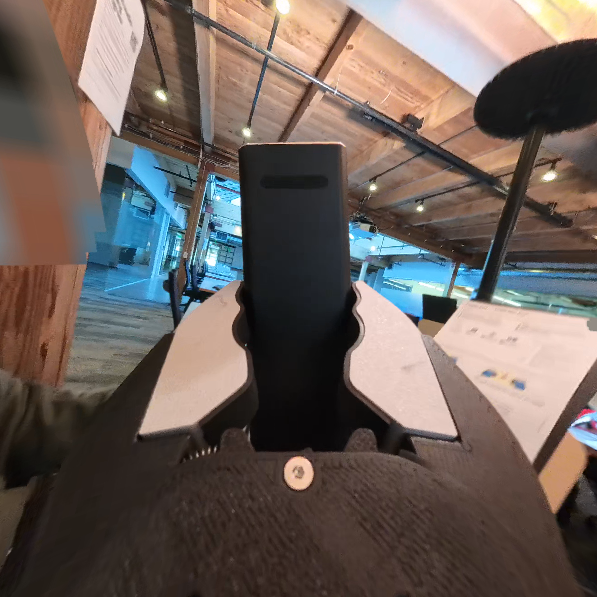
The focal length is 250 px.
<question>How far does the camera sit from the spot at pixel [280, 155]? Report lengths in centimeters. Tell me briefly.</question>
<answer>About 10 cm.</answer>
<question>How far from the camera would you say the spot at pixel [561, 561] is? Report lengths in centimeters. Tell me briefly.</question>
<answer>4 cm, roughly.</answer>
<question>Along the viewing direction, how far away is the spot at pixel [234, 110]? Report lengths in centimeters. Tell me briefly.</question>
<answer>Looks like 390 cm.</answer>
